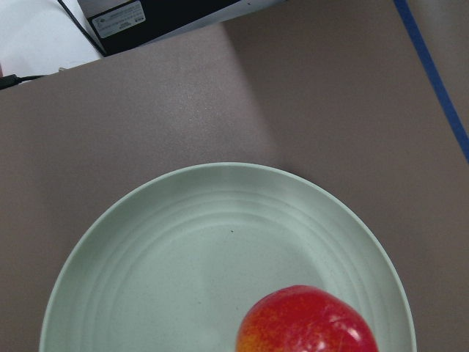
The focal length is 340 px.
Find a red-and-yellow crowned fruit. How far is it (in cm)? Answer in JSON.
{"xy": [308, 323], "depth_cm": 16.7}
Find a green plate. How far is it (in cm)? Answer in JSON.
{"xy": [183, 257], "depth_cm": 24.2}
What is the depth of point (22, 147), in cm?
25.9
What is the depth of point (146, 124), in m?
0.27
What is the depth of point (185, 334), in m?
0.23
